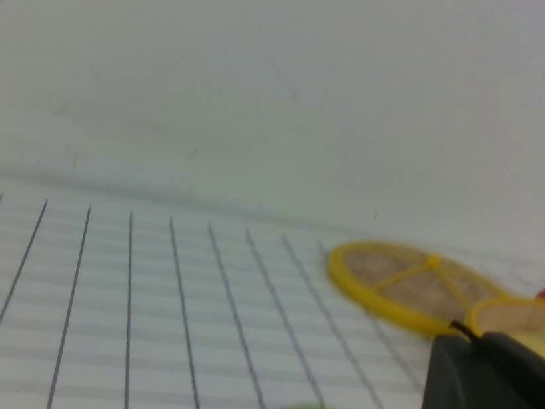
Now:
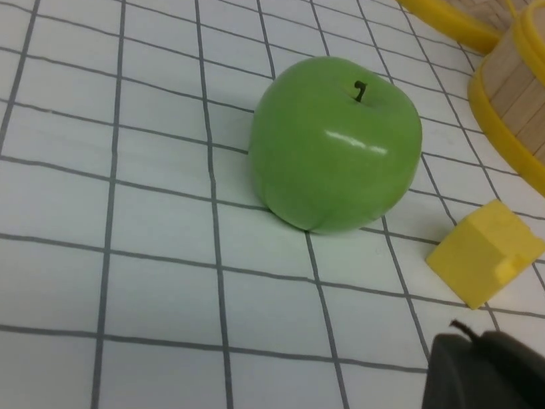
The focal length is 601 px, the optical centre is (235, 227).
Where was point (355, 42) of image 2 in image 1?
[332, 357]
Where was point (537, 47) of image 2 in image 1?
hidden
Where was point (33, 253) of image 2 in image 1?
out of view
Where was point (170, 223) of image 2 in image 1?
out of view
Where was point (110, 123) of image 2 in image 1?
out of view
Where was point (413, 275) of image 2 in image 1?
out of view
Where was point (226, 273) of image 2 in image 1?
out of view
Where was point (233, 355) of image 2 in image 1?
out of view
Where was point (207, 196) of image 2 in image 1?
out of view
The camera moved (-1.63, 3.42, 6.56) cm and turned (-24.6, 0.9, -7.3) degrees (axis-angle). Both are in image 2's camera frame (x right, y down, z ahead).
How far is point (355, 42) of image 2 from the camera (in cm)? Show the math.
Same point in image 1: (332, 357)
Lens distortion: small
With the camera's turn undone = (332, 357) rotated by (24.6, -0.9, 7.3) degrees = (321, 106)
Shift in y = 106 − 42 = 64 px
Pixels from centre = 106 − 227 = -121 px
Depth = (focal length × move down − pixels from centre × move ahead) ÷ shift = (601 × 3.42 − (-121) × 6.56) ÷ 64 = (2055.42 − (-793.76)) ÷ 64 = 2849.18 ÷ 64 = 44.5 cm
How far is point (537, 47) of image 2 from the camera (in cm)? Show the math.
Same point in image 1: hidden, so can't triangulate
Estimated depth ≈ 39.0 cm
